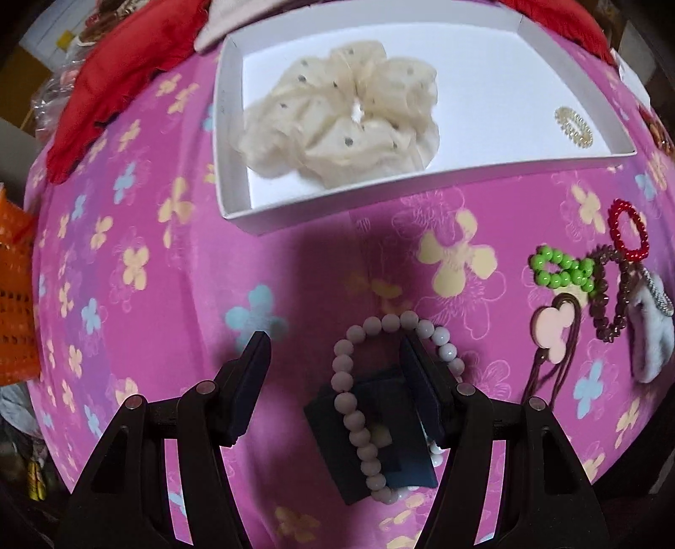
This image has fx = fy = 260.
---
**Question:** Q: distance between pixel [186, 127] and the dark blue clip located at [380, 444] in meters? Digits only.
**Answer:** 0.254

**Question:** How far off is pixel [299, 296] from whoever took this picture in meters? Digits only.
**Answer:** 0.137

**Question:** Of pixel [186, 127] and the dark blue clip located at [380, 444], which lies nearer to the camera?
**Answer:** dark blue clip located at [380, 444]

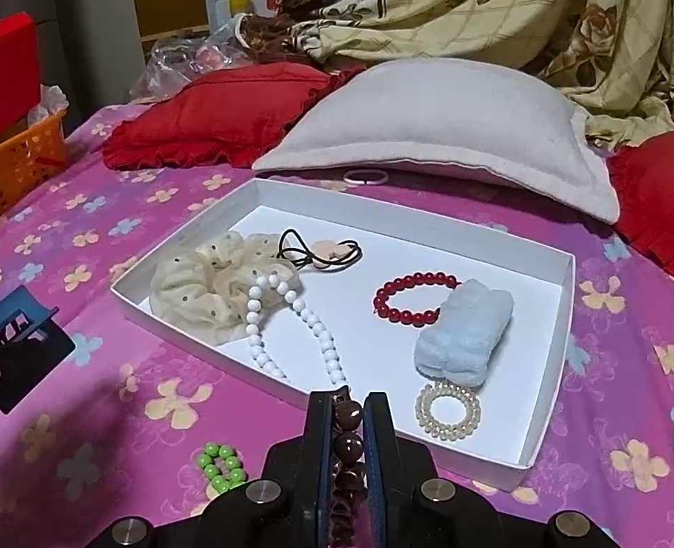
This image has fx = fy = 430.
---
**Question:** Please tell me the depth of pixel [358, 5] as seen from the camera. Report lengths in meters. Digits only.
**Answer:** 0.909

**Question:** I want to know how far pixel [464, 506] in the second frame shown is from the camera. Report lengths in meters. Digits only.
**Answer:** 0.066

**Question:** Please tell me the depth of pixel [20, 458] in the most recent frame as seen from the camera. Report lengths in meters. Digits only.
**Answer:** 0.233

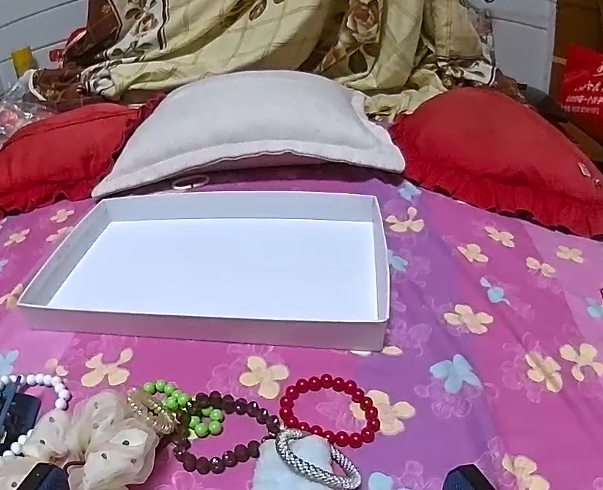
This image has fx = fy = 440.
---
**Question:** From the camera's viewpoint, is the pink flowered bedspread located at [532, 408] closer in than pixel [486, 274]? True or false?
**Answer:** true

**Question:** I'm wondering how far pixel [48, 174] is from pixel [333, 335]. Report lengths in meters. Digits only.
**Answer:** 0.533

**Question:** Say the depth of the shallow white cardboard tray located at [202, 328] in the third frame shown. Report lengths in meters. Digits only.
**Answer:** 0.341

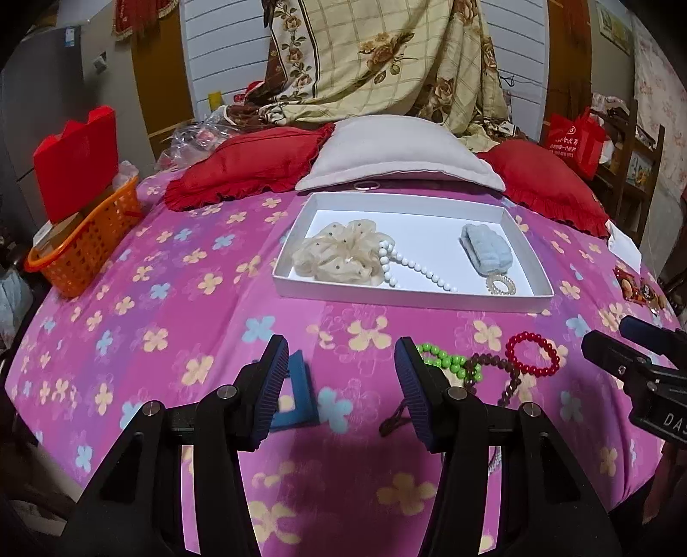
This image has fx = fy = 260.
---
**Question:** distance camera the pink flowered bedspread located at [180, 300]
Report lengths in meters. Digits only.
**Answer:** 0.309

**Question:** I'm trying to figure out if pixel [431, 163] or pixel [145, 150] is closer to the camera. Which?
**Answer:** pixel [431, 163]

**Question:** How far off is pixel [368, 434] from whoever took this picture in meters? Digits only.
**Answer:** 0.191

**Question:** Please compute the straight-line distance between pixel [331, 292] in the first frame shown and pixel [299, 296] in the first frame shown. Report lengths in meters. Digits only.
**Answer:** 0.017

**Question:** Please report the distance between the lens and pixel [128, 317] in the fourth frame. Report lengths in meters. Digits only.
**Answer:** 0.288

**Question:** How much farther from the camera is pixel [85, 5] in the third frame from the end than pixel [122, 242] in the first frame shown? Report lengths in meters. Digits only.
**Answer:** 1.127

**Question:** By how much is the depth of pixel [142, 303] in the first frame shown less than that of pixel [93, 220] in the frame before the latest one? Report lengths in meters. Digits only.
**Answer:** 0.348

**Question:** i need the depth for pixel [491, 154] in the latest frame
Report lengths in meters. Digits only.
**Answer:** 0.563

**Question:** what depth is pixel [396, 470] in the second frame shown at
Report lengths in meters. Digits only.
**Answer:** 0.079

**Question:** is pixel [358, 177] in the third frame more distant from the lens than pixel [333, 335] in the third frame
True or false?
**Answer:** true

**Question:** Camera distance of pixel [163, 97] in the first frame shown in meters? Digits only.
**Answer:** 0.189

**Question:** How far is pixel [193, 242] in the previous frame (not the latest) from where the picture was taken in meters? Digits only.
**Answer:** 0.481

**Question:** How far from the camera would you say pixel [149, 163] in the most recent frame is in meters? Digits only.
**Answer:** 1.106

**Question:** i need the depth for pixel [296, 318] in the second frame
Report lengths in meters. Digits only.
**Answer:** 0.333

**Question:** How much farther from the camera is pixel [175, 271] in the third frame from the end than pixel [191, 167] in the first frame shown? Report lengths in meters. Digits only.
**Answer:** 0.174

